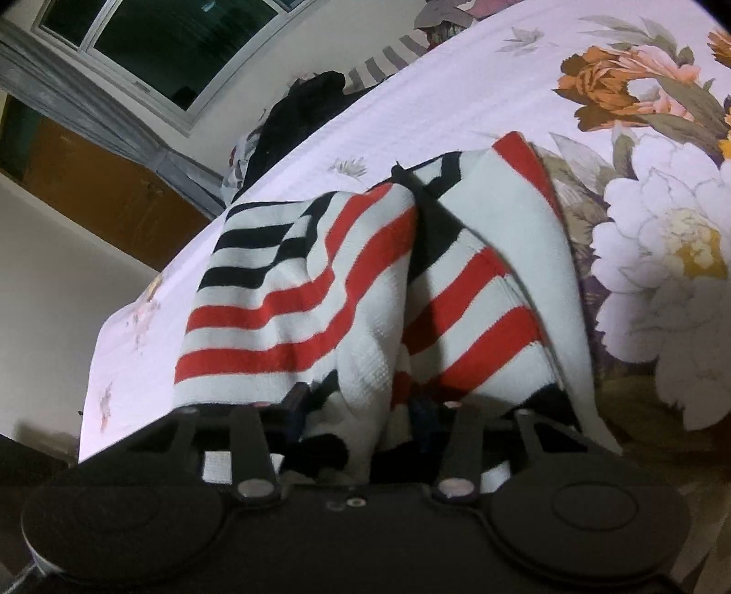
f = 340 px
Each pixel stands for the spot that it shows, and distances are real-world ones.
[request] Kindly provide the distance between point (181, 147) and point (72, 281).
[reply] ~4.3 feet
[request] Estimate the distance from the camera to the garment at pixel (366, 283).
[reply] ~0.5 feet
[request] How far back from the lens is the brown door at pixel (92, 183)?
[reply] ~5.4 feet
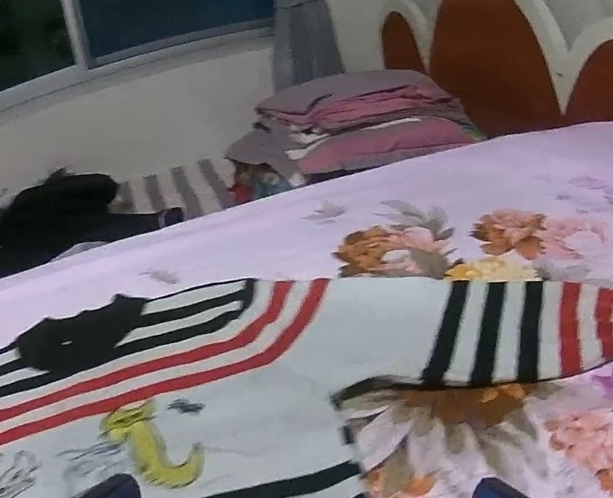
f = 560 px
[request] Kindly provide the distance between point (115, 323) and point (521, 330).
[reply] ~1.3 feet
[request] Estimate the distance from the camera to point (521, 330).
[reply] ~1.4 feet
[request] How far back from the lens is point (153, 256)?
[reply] ~2.3 feet
